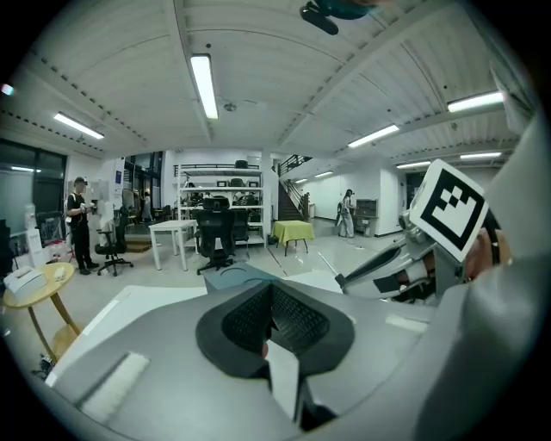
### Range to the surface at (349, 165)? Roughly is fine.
about 456 cm

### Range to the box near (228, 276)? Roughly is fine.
about 35 cm

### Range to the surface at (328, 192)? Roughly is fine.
about 567 cm

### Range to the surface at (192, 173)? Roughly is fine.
about 276 cm

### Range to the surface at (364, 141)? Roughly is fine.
about 220 cm

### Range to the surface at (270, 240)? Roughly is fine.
about 334 cm

